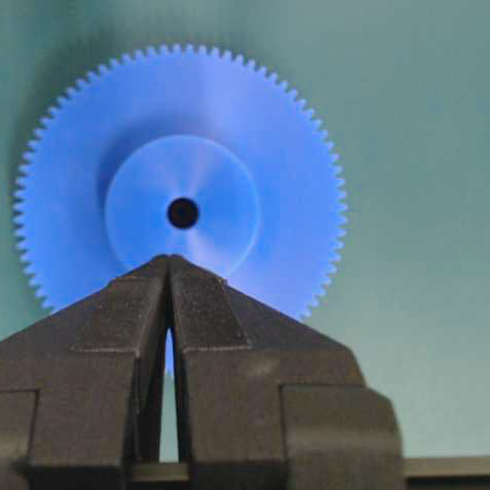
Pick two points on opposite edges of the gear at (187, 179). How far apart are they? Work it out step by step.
Physical size: about 12.0 cm
Edges: (22, 175), (342, 183)
Size in pixels = sqrt((342 - 22)^2 + (183 - 175)^2) = 320 px
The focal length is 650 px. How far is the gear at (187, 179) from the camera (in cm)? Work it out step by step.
Depth = focal length * physical size / size in pixels = 650 * 12.0 / 320 = 24.4 cm
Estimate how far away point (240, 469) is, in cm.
8.3
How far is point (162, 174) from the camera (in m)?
0.234
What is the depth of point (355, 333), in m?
0.262
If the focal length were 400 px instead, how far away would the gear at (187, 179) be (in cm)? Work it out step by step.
Depth = focal length * physical size / size in pixels = 400 * 12.0 / 320 = 15.0 cm
